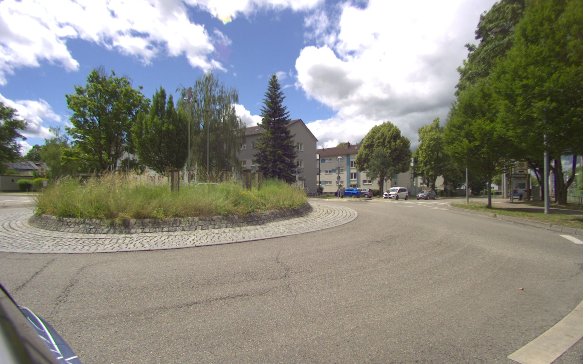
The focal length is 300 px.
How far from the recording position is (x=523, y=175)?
89.2 ft

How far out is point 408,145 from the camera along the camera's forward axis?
186 feet

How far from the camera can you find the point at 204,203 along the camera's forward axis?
10.1 m

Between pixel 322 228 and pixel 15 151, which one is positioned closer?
pixel 322 228

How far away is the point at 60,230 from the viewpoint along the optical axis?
9.12 m

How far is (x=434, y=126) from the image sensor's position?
67973 mm

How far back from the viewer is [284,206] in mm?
11783

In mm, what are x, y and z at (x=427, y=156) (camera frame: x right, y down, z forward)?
(30732, -5114, 66292)

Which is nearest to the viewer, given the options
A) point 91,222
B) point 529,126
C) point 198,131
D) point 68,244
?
point 68,244

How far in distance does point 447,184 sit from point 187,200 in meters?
83.6

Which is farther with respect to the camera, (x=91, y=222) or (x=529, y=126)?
(x=529, y=126)

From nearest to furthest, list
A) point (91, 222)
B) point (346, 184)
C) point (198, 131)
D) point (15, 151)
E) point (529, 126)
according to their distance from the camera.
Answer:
point (91, 222)
point (529, 126)
point (198, 131)
point (15, 151)
point (346, 184)

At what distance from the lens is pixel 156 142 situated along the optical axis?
27511 millimetres

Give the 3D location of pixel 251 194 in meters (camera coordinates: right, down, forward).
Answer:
(-1.35, 0.49, 11.49)

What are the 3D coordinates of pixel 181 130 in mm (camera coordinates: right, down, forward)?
(-10074, -4664, 28849)

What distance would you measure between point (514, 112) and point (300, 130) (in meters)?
41.2

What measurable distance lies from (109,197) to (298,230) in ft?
20.4

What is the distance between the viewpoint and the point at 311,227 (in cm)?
1018

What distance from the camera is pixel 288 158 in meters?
40.3

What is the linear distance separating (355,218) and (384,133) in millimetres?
47067

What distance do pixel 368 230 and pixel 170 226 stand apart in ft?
20.5

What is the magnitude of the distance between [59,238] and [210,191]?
4997 mm

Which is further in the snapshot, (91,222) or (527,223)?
(527,223)
